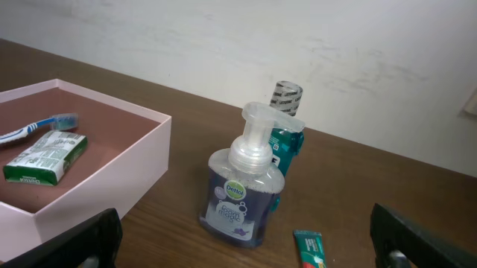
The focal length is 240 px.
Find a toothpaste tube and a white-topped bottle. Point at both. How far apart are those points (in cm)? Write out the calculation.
Toothpaste tube: at (307, 237), depth: about 29.9 cm
White-topped bottle: at (247, 181), depth: about 23.1 cm
Offset across the image: about 11.4 cm
Depth offset = 29.9 - 23.1 = 6.8 cm
Straight-line distance = sqrt(offset across the image^2 + depth offset^2) = sqrt(11.4^2 + 6.8^2) = 13.3 cm
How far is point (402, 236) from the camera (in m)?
0.075
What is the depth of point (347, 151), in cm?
54.8
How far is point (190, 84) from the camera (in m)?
0.647
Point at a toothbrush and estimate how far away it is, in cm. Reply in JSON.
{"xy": [63, 122], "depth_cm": 35.3}
